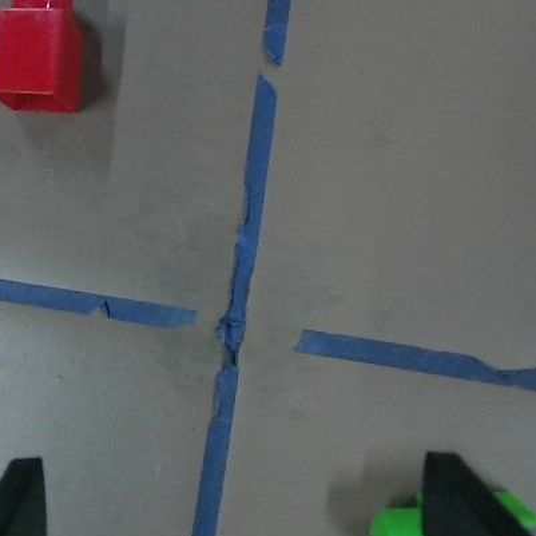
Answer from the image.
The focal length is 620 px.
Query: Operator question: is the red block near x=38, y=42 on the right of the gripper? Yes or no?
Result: no
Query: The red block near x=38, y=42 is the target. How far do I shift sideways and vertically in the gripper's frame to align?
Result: left: 0.073 m / up: 0.131 m
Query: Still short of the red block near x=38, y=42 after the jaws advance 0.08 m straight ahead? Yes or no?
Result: yes
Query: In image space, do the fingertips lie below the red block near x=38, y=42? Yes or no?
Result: yes
